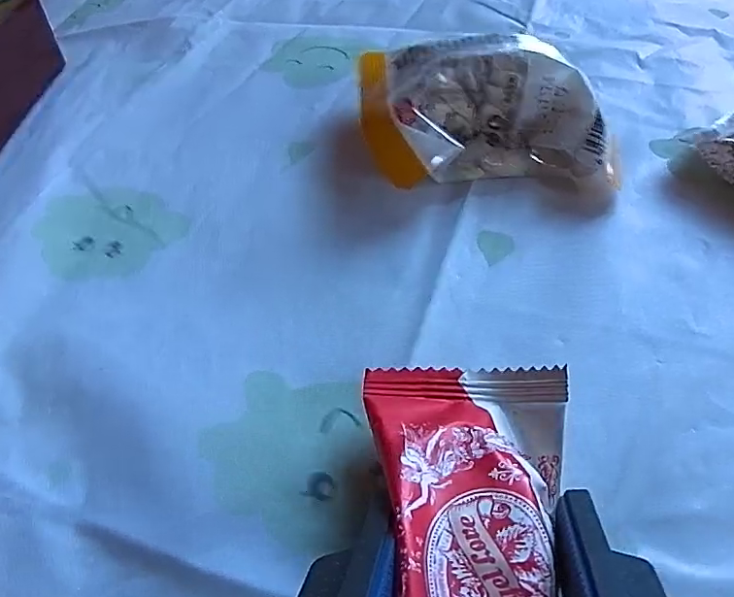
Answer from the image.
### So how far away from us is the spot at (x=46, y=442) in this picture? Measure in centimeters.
14.6 cm.

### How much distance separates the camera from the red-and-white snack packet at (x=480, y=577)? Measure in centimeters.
9.3 cm.

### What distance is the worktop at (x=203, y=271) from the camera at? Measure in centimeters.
17.8 cm.

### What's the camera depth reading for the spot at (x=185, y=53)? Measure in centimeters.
27.3 cm.

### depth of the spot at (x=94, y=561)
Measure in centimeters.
12.4 cm.

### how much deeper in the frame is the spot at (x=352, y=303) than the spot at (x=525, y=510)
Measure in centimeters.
6.2 cm.

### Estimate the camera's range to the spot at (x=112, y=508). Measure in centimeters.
13.2 cm.

